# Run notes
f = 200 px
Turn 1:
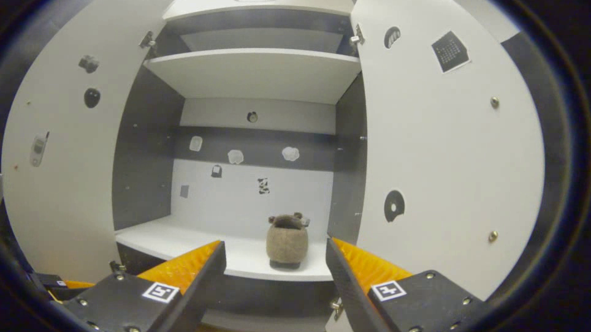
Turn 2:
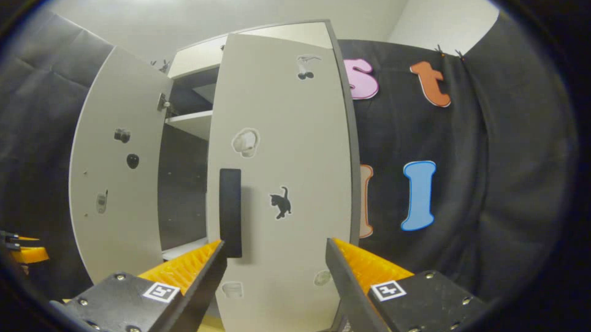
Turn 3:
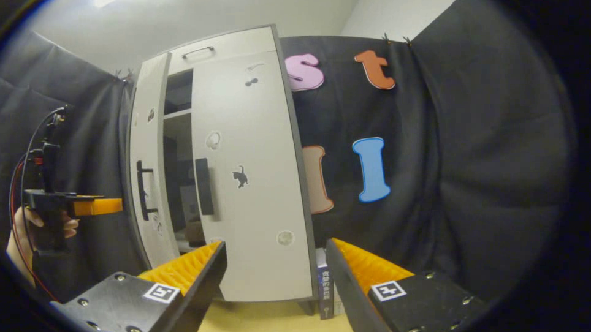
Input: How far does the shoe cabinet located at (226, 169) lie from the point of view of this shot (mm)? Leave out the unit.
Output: 457
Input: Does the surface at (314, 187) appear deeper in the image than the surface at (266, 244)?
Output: Yes.
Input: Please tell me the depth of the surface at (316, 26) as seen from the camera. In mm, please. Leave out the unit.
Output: 1673
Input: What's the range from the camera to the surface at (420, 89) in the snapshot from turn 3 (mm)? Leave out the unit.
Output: 819
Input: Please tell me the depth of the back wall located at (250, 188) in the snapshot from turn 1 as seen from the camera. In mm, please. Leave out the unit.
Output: 548
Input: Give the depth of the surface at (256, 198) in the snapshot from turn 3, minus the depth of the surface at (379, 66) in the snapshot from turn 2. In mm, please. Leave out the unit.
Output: -262
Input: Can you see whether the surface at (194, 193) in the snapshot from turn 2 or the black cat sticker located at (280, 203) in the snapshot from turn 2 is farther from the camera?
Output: surface at (194, 193) in the snapshot from turn 2
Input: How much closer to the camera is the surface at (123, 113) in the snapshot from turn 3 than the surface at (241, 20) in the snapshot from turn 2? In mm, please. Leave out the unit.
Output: 652
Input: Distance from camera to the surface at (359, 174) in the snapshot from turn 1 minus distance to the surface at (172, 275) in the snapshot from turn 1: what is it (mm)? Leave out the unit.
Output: 286
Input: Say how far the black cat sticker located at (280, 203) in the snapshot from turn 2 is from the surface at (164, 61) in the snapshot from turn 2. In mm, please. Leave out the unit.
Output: 1255
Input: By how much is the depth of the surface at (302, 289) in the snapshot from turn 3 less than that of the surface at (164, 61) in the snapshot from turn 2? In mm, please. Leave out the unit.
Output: 414
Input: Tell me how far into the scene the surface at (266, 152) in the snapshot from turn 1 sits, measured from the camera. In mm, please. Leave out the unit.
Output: 555
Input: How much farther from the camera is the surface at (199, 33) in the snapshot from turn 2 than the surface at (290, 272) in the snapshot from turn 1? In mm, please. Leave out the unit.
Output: 1033
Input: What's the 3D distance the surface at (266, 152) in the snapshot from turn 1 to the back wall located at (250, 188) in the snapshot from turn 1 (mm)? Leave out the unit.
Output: 127
